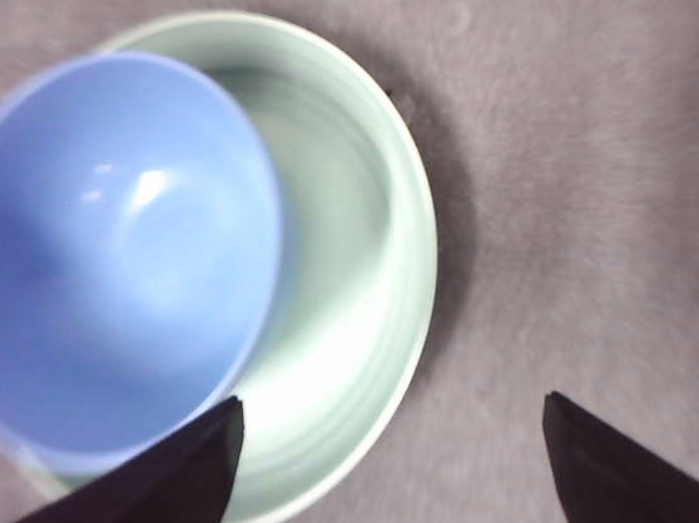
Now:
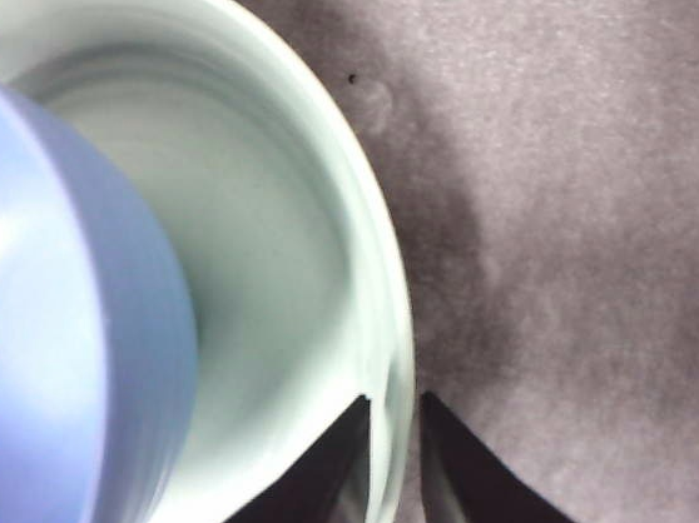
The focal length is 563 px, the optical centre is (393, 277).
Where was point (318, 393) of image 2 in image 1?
[366, 292]
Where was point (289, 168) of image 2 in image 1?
[349, 147]
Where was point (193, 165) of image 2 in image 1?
[280, 147]
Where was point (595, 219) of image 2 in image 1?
[542, 175]
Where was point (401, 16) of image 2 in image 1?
[421, 56]
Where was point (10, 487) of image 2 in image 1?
[136, 370]
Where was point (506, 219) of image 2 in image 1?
[488, 177]
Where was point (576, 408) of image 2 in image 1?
[533, 289]
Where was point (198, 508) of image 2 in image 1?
[280, 375]
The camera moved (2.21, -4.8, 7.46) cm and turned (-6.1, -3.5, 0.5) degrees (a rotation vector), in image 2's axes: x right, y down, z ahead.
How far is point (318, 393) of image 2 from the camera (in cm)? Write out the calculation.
Same point in image 1: (366, 292)
Lens distortion: small
Corrected for the turn = (366, 292) rotated by (6.1, 3.5, -0.5) degrees = (400, 232)
Parallax in y = 232 - 393 = -161 px
Pixels from centre = 232 - 277 = -45 px
Depth = (focal length · move down - pixels from centre · move ahead) / parallax = (563 · (-4.8) - (-45) · 7.46) / (-161) = (-2702.4 - (-335.7)) / (-161) = -2366.7 / (-161) = 14.7 cm
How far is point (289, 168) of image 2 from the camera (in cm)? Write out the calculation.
Same point in image 1: (349, 147)
Lens distortion: small
Corrected for the turn = (349, 147) rotated by (6.1, 3.5, -0.5) degrees = (381, 83)
Parallax in x = 381 - 289 = 92 px
Pixels from centre = 381 - 393 = -12 px
Depth = (focal length · move right - pixels from centre · move ahead) / parallax = (563 · 2.21 - (-12) · 7.46) / 92 = (1244.23 - (-89.52)) / 92 = 1333.75 / 92 = 14.5 cm
